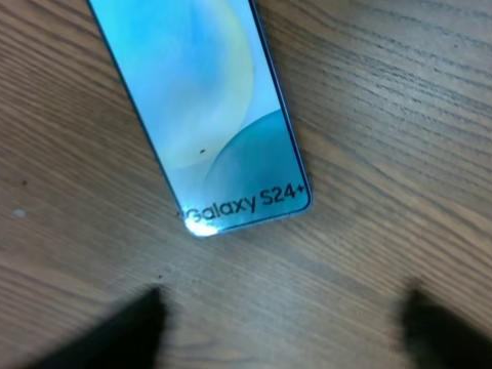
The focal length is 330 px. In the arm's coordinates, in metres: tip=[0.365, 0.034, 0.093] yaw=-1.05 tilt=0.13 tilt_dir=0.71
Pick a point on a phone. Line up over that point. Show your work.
Phone: at (189, 44)
Spot straight below the gripper: (294, 194)
Offset right in the picture: about -0.049 m
Offset up in the picture: about 0.075 m
Picture right, in the arm's axes = (cos(yaw), sin(yaw)) = (cos(-1.05), sin(-1.05)) = (0.498, -0.867)
Picture up, in the arm's axes = (-sin(yaw), cos(yaw)) = (0.867, 0.498)
Move = offset right * picture right + offset up * picture up = -0.049 * (0.498, -0.867) + 0.075 * (0.867, 0.498) = (0.041, 0.080) m
New position = tip + move = (0.365, 0.034) + (0.041, 0.080) = (0.406, 0.114) m
Length of the move = sqrt(0.041^2 + 0.080^2) = 0.090 m
Already lined up (within 0.02 m)? 0.090 >= 0.02, so no
